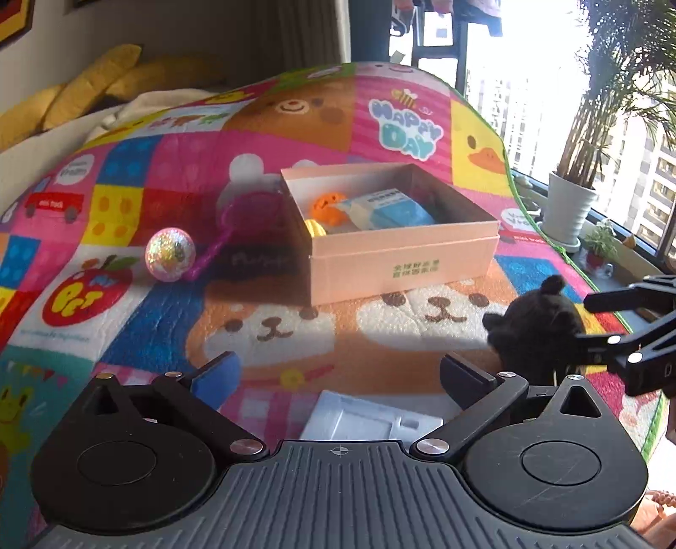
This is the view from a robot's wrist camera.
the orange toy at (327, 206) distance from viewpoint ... 38.7 cm
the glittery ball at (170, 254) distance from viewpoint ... 28.5 cm
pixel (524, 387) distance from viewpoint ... 8.0 cm
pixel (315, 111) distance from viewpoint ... 42.8 cm
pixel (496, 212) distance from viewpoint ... 47.3 cm
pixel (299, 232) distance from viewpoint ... 28.3 cm
